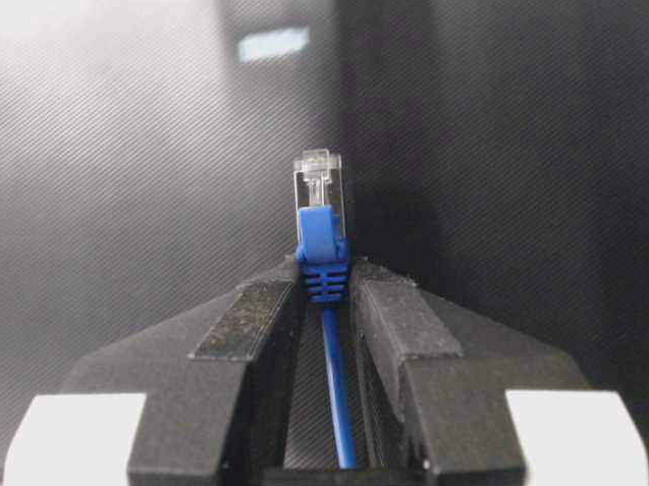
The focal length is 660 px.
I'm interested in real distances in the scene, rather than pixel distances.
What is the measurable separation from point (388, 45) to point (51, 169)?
0.10 m

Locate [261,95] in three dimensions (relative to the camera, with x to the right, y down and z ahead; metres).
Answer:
(-0.017, -0.041, 0.183)

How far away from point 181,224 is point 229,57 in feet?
0.16

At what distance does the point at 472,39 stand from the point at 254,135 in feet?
0.21

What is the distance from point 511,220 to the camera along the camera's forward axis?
17.1 centimetres

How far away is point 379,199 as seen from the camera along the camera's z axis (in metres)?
0.18

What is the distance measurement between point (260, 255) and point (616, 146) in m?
0.10

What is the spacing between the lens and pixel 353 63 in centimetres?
18.1

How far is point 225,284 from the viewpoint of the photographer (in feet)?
0.59

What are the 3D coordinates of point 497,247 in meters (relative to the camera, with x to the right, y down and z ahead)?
(0.045, 0.001, 0.171)

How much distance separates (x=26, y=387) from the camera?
18.3 centimetres

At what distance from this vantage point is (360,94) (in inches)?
7.07

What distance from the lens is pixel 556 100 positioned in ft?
0.57

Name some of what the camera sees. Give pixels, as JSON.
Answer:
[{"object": "LAN cable", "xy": [323, 245]}]

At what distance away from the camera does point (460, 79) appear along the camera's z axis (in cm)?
17.6
